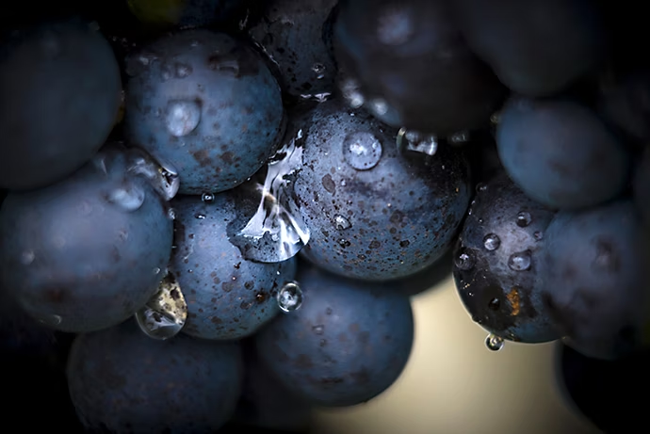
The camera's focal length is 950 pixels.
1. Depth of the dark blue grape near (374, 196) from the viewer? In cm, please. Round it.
7 cm
